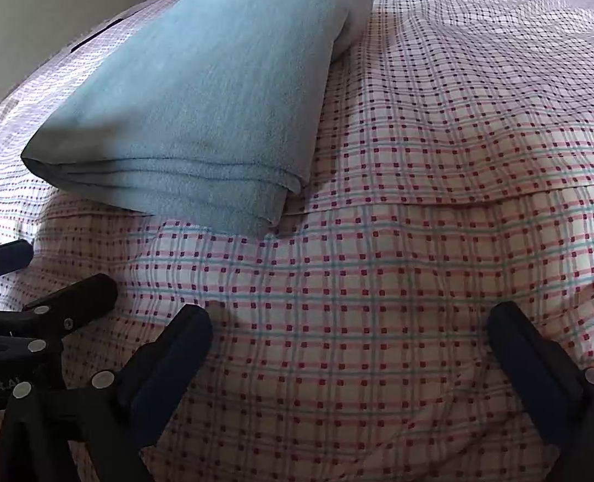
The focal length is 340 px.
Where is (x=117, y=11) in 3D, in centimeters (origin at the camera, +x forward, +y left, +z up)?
(162.4, 130.1, 146.7)

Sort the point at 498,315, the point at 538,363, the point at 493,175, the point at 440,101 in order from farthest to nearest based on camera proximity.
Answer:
the point at 440,101 → the point at 493,175 → the point at 498,315 → the point at 538,363

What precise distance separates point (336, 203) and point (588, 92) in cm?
15.6

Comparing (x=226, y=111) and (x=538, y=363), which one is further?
(x=226, y=111)

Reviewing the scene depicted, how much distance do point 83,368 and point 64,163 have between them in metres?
0.097

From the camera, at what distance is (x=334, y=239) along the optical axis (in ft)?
0.360

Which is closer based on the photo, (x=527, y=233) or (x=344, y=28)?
(x=527, y=233)

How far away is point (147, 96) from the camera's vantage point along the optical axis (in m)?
0.132

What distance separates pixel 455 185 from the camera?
10.9 cm

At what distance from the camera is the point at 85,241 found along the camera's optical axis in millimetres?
142

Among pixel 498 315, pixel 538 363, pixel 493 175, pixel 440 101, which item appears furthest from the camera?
pixel 440 101

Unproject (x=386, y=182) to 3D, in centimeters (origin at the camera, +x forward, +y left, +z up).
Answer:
(11.5, -3.2, 2.1)

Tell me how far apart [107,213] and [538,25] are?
12.83 inches

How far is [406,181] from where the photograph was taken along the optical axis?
113mm

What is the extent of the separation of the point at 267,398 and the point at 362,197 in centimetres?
7.4

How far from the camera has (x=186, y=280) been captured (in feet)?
0.391

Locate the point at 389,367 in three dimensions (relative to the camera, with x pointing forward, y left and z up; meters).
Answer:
(0.091, -0.026, -0.038)

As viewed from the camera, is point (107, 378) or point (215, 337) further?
point (215, 337)

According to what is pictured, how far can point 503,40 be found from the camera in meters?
0.163

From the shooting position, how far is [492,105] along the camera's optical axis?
12.5cm

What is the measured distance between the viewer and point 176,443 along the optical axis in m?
0.092

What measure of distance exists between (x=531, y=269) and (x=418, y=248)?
40 mm

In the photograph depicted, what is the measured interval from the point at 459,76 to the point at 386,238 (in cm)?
10.8
